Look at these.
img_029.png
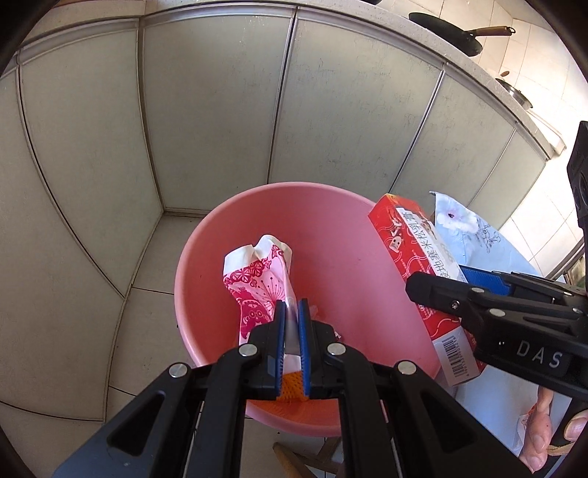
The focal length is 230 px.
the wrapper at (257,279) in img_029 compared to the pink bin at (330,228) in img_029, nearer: wrapper
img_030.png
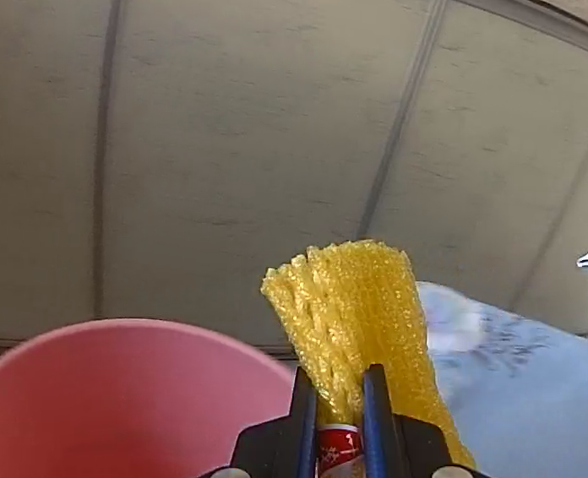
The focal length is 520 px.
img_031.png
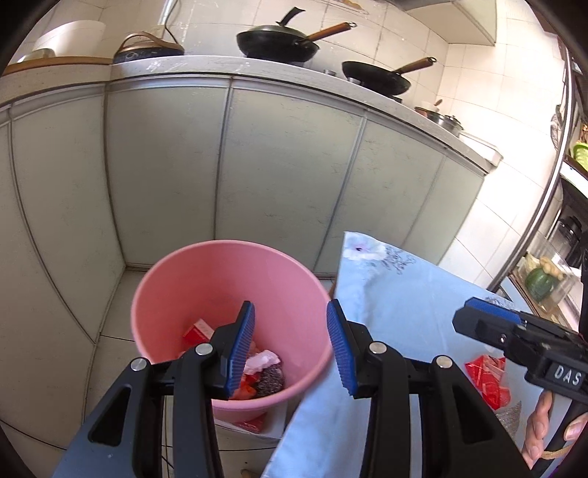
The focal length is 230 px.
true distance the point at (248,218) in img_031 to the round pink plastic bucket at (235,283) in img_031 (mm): 418
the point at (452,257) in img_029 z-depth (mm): 129
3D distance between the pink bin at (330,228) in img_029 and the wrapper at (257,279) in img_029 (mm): 143
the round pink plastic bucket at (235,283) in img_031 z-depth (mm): 340
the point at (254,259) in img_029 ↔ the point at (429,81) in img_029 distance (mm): 631
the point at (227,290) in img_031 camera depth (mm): 343
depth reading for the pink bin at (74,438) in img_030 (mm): 315
